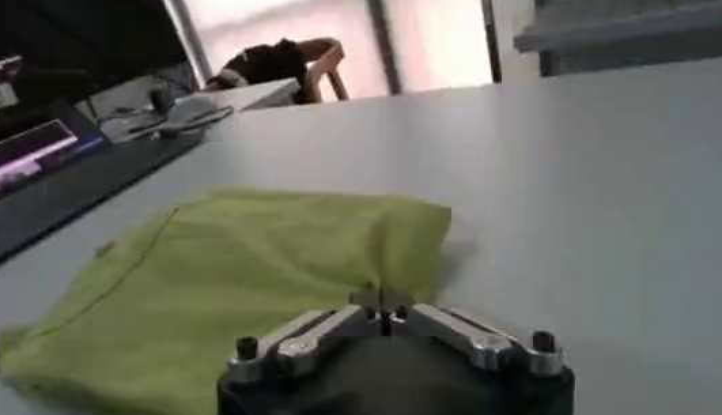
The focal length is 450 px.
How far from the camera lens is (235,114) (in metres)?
0.815

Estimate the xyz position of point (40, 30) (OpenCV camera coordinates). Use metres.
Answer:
(-0.647, -0.356, 0.907)

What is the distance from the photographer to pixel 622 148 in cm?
32.3

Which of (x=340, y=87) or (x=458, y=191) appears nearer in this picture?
(x=458, y=191)

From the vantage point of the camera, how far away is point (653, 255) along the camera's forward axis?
0.223 metres

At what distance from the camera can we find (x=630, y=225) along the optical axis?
0.248 meters

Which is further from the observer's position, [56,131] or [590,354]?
[56,131]

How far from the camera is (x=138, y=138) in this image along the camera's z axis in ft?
2.710

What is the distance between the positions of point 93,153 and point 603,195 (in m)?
0.832

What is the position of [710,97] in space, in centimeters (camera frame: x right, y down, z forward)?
(28.3, -8.9, 35.4)

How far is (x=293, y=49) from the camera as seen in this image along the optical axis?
1905 millimetres

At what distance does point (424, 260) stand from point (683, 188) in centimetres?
16.1

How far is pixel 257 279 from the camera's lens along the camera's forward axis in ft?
0.927

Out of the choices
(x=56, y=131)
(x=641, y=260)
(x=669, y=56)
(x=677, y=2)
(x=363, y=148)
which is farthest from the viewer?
(x=669, y=56)

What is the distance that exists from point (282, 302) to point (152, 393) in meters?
0.079

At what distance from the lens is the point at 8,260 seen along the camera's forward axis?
487mm

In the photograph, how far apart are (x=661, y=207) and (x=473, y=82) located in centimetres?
159.0

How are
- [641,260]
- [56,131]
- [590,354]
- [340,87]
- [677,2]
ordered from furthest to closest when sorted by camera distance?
[340,87] > [677,2] > [56,131] > [641,260] > [590,354]

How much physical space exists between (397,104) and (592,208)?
1.170 feet

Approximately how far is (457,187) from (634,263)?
145mm

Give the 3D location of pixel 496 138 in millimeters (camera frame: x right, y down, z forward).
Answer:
(123, -63, 405)

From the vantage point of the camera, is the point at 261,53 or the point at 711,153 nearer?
the point at 711,153

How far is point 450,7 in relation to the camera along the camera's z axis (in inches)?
64.82
